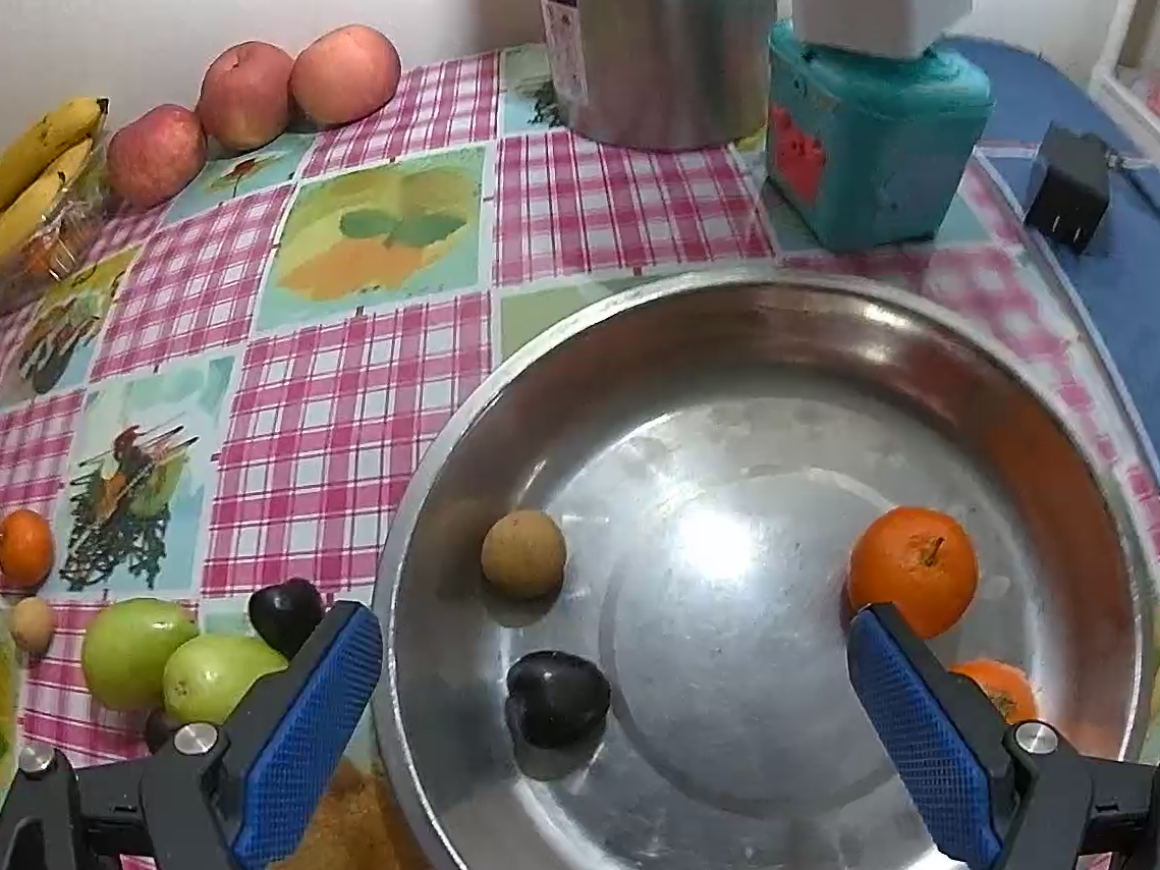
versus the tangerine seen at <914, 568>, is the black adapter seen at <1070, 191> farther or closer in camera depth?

Farther.

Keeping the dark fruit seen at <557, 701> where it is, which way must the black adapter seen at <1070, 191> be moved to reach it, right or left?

Left.

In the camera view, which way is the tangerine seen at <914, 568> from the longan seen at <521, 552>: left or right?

Right.

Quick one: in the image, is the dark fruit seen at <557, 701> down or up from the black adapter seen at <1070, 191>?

Down.

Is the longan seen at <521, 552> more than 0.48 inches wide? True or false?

True.

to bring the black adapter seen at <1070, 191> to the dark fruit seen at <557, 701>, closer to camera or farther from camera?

Closer.

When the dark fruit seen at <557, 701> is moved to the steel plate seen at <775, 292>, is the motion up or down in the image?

Up.

